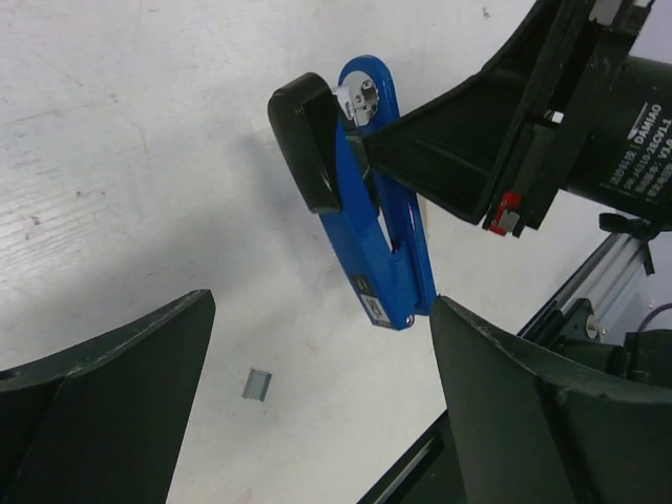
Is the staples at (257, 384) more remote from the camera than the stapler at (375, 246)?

yes

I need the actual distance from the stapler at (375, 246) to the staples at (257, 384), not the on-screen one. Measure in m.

Around 0.121 metres, point to point.

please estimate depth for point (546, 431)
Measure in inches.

That's 2.6 inches.

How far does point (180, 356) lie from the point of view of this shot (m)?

About 0.120 metres from the camera.

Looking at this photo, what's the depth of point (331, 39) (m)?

It's 0.309 metres away.

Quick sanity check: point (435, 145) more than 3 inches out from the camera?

yes

